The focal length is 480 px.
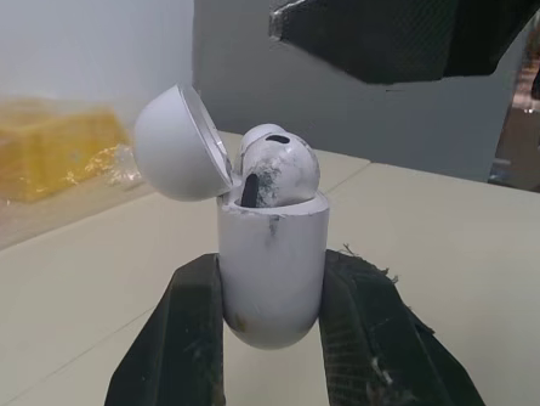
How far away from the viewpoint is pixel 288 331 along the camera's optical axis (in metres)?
0.083

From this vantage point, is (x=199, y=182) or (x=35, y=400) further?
(x=35, y=400)

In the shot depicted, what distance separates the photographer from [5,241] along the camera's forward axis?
364 mm

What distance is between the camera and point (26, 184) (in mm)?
451

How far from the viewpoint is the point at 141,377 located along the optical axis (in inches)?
2.42

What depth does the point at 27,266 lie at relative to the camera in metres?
0.335

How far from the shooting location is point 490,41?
123mm

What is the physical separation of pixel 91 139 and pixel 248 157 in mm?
492

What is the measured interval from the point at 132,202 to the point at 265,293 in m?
0.392

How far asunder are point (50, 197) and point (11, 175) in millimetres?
47

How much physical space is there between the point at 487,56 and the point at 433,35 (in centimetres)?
2.1

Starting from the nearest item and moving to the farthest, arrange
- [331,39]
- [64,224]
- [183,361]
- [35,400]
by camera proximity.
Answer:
[183,361] → [331,39] → [35,400] → [64,224]

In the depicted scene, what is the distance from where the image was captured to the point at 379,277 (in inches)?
3.13

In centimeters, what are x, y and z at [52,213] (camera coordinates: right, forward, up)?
(-19.7, 41.7, -0.9)

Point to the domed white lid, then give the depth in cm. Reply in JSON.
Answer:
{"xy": [181, 146], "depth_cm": 7.8}

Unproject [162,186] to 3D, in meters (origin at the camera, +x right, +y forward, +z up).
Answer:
(-0.019, 0.083, 0.003)

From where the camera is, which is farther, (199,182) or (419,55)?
(419,55)

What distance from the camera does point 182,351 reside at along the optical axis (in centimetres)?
6.5
